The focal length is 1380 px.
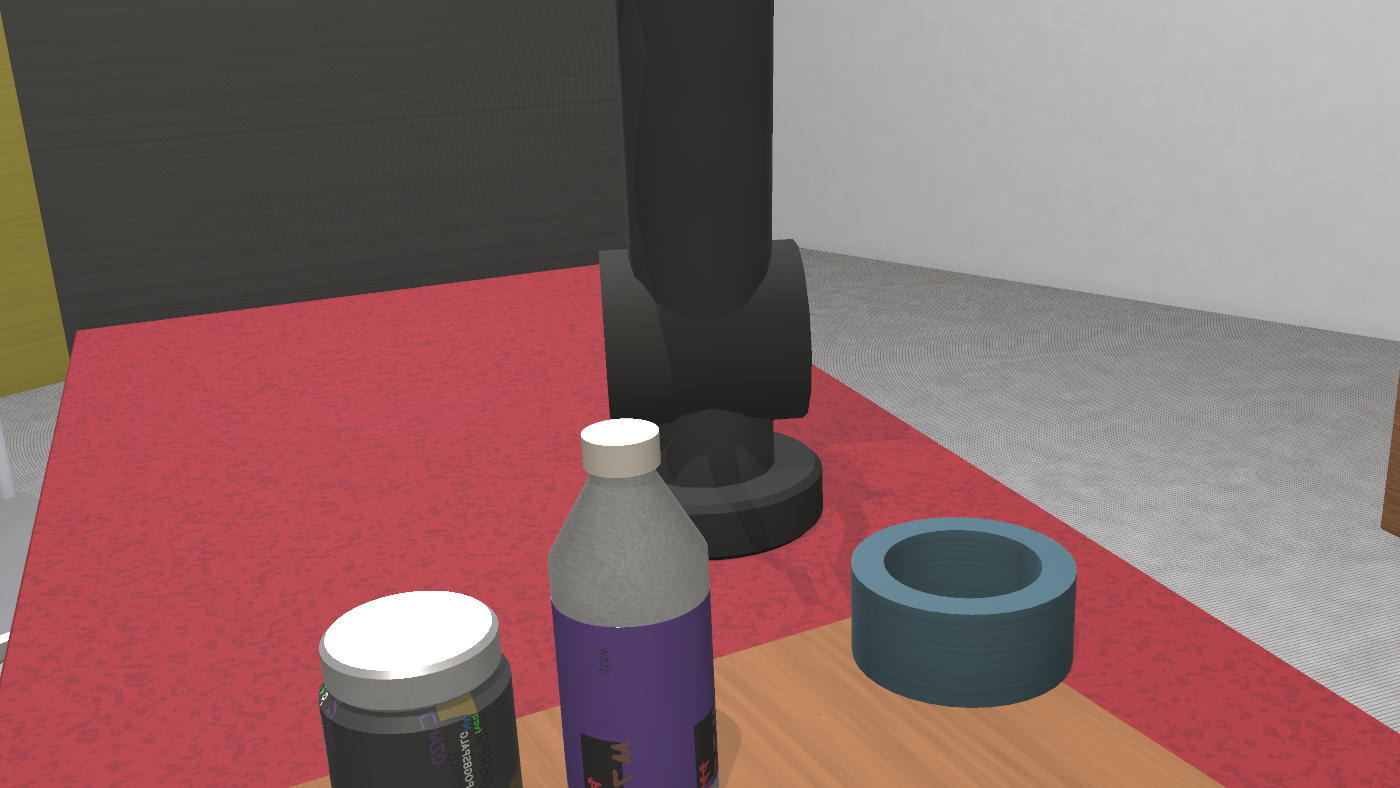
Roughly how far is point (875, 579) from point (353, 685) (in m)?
0.297

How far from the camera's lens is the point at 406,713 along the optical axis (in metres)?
0.435

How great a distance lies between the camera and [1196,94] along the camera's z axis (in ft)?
12.547

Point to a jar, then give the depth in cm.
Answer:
[418, 696], 43.2 cm

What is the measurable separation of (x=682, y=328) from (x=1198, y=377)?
2924mm

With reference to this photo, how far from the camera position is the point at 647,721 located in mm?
533

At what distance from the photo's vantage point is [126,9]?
128.9 cm

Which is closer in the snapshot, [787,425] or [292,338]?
[787,425]

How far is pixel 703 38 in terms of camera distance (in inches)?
26.81

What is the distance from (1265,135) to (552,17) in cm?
285.7

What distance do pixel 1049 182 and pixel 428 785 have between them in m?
4.019

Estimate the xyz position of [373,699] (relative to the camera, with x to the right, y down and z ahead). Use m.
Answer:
(-0.102, 0.096, 0.432)

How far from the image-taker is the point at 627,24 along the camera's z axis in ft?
2.279

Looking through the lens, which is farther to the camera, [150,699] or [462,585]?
[462,585]

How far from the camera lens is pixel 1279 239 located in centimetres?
377.0

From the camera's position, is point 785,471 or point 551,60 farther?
point 551,60

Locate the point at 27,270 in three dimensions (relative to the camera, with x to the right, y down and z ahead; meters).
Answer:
(-1.797, -0.330, 3.691)

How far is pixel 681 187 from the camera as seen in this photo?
726 mm
